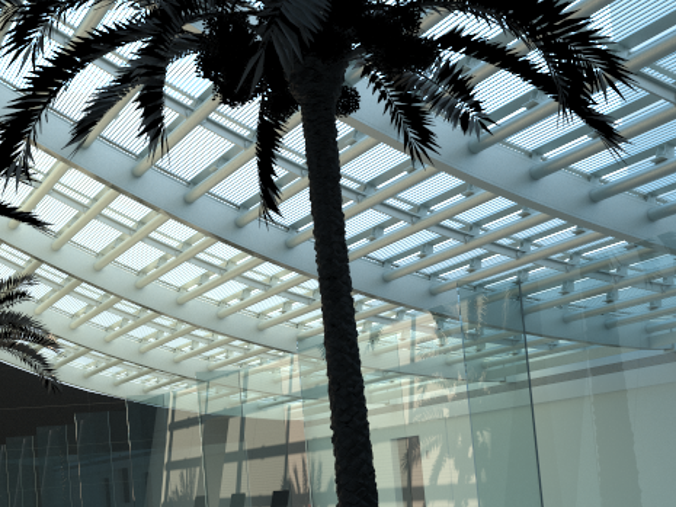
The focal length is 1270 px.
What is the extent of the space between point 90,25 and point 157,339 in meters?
15.7

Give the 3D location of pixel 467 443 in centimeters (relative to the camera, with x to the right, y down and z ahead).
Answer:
(99, 147, 966)

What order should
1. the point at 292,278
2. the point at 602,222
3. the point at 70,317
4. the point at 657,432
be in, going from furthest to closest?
the point at 70,317 → the point at 292,278 → the point at 602,222 → the point at 657,432

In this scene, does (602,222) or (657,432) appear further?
(602,222)

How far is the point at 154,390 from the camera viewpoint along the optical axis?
39.1 metres

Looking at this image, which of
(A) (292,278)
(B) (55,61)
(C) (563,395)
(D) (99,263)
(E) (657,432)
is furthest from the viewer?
(D) (99,263)

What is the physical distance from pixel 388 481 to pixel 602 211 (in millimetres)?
7443

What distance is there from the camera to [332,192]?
9131mm

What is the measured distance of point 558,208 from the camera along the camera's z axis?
1682cm

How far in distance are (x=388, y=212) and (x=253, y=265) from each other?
15.0 feet

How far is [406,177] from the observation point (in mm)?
17883

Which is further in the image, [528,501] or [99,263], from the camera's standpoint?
[99,263]

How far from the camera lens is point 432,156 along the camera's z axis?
53.0ft

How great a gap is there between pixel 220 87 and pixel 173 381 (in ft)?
90.4

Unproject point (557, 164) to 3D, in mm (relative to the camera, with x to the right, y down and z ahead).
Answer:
(2763, -1095, 16214)

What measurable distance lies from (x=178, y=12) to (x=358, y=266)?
47.1 feet

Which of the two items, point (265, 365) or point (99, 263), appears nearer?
point (265, 365)

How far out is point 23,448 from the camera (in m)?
24.0

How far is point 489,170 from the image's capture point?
16479 millimetres

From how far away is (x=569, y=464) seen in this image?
334 inches

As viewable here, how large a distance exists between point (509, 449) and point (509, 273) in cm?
1375

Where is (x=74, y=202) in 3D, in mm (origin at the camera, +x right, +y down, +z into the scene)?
(-4885, -920, 23639)

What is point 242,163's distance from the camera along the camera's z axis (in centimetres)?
1893
